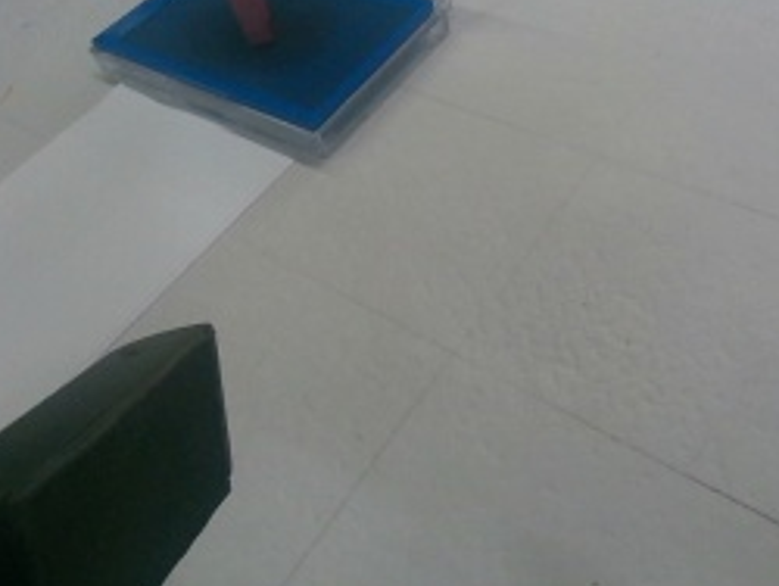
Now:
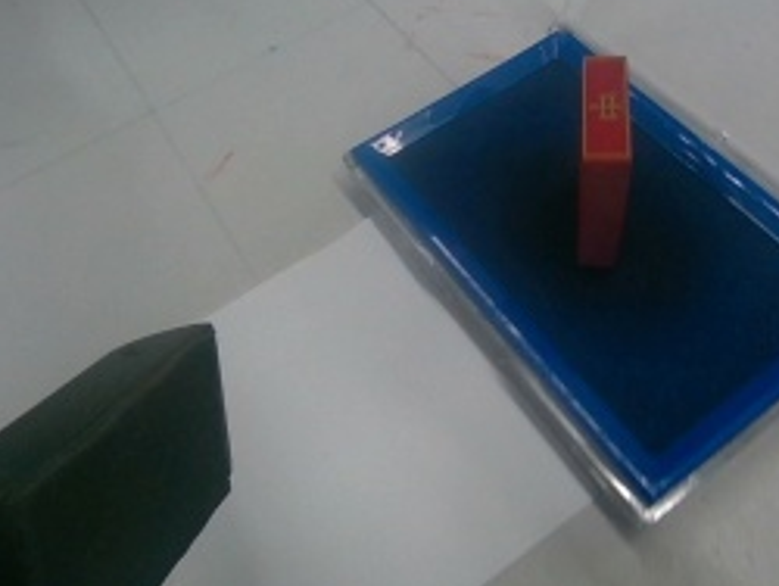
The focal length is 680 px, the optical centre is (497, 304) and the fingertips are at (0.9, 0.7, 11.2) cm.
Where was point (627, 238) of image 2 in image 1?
[275, 21]
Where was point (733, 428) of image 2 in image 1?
[358, 82]
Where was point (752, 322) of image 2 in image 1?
[360, 38]
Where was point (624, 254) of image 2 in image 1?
[281, 34]
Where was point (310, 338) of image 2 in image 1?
[94, 155]
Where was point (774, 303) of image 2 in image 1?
[370, 26]
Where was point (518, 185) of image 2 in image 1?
[211, 26]
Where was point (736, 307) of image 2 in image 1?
[349, 34]
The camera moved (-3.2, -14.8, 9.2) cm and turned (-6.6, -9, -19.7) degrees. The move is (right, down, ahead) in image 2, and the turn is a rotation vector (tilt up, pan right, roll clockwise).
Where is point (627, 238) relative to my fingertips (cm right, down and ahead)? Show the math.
Same point in image 1: (275, 21)
Lens distortion: small
With the camera's turn undone = (275, 21) rotated by (6.6, 9, 19.7) degrees = (500, -109)
Parallax in y = -109 - 238 = -347 px
Pixels from centre = -109 - 304 = -413 px
Depth = (focal length × move down - pixels from centre × move ahead) / parallax = (680 × (-14.8) - (-413) × 9.2) / (-347) = (-10064 - (-3799.6)) / (-347) = -6264.4 / (-347) = 18.1 cm
Right of the camera = (x - centre x) × depth / focal length = (627 - 497) × 18.1 / 680 = 3.5 cm
Down from the camera = (y - centre y) × depth / focal length = (238 - 304) × 18.1 / 680 = -1.8 cm
From the fingertips = (right, down, depth) - fingertips = (3.5, -1.8, 18.1) - (0.9, 0.7, 11.2) = (2.6, -2.5, 6.9) cm
Would closing now pinch that exact spot? no
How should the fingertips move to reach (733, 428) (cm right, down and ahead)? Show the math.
Same point in image 1: (358, 82)
Lens distortion: small
With the camera's turn undone = (358, 82) rotated by (6.6, 9, 19.7) degrees = (560, -22)
Parallax in y = -22 - 428 = -450 px
Pixels from centre = -22 - 304 = -326 px
Depth = (focal length × move down - pixels from centre × move ahead) / parallax = (680 × (-14.8) - (-326) × 9.2) / (-450) = (-10064 - (-2999.2)) / (-450) = -7064.8 / (-450) = 15.7 cm
Right of the camera = (x - centre x) × depth / focal length = (733 - 497) × 15.7 / 680 = 5.4 cm
Down from the camera = (y - centre y) × depth / focal length = (428 - 304) × 15.7 / 680 = 2.9 cm
From the fingertips = (right, down, depth) - fingertips = (5.4, 2.9, 15.7) - (0.9, 0.7, 11.2) = (4.5, 2.2, 4.5) cm
Would closing now pinch that exact spot? no
